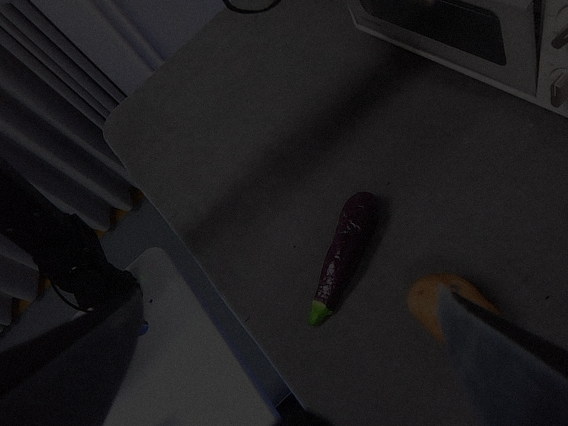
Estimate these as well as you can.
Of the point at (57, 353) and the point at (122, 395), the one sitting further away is the point at (122, 395).
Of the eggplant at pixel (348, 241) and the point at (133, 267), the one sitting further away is the point at (133, 267).
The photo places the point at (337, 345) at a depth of 18.6 inches.
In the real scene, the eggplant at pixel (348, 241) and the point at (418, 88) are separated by 9.9 inches, point to point.
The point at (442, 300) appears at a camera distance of 5.2 inches.
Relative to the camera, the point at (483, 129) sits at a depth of 20.4 inches.
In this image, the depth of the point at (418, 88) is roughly 23.0 inches.
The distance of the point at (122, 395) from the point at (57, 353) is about 20.7 inches.
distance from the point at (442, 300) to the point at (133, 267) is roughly 22.9 inches
